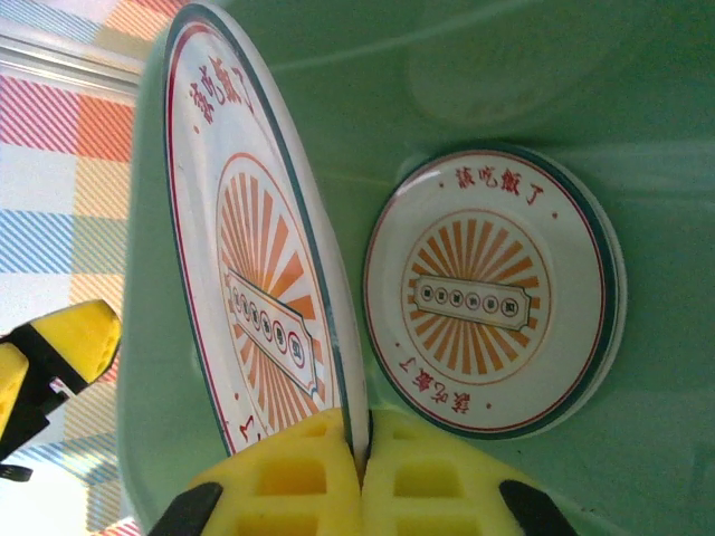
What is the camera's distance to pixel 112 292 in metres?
0.691

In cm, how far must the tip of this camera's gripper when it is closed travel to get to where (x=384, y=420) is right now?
1.1

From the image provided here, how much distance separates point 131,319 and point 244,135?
0.176 m

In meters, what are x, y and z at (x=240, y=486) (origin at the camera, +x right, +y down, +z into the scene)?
(-0.016, 0.031, 0.062)

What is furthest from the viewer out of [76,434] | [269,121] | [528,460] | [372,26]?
[76,434]

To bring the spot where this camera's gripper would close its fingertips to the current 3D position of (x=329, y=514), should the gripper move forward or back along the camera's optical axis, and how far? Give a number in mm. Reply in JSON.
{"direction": "back", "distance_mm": 36}

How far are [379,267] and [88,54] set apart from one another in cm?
53.3

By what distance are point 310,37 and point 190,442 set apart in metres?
0.240

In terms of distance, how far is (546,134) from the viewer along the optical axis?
0.756ft

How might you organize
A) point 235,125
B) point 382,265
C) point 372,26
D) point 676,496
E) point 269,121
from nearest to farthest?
point 269,121
point 235,125
point 372,26
point 676,496
point 382,265

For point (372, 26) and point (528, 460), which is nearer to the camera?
point (372, 26)

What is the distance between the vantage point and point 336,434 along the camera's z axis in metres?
0.079

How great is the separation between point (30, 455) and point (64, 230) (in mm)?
339

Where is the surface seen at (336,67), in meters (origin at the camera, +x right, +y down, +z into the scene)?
(-0.007, -0.090, 0.194)

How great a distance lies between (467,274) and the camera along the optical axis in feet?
0.906

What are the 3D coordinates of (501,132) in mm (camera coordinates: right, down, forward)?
(82, -76, 241)

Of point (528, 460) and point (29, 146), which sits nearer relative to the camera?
point (528, 460)

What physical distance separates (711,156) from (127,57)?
2.078 feet

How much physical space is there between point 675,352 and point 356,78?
0.199 meters

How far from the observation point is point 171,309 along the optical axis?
0.267 metres

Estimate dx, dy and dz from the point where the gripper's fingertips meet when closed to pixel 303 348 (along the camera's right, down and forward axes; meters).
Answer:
(-0.016, -0.012, 0.036)

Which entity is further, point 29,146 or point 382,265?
point 29,146

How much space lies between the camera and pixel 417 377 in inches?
11.90

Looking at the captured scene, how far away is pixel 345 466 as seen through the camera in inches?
2.66

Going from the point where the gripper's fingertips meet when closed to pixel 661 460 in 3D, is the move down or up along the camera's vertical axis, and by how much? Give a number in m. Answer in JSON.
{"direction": "down", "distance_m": 0.058}

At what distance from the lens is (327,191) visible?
0.317 metres

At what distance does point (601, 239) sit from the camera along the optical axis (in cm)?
20.8
